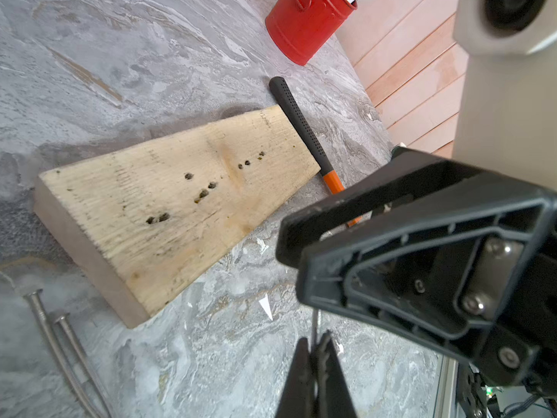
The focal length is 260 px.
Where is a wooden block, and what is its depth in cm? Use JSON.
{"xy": [176, 203], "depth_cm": 15.1}
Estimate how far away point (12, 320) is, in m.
0.12
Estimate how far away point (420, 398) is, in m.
0.31
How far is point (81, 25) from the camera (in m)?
0.19
